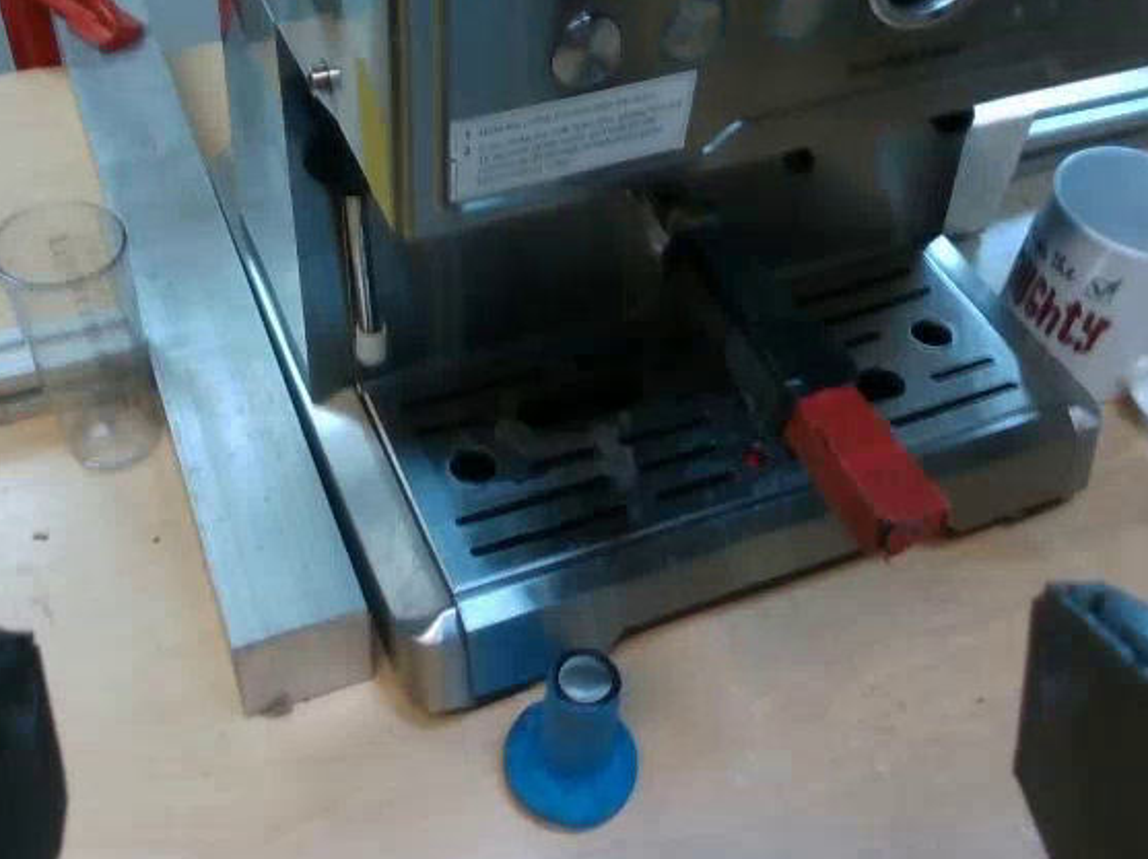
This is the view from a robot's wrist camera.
Prompt: I'm curious how wide the blue tamper is. A rough figure will do.
Response: approx. 5 centimeters

Prompt: Looking at this photo, is the blue tamper or the mug farther from where the picture was taken?
Response: the mug

Prompt: What is the distance between the camera and the espresso machine? A rough figure will do.
Response: approx. 33 centimeters

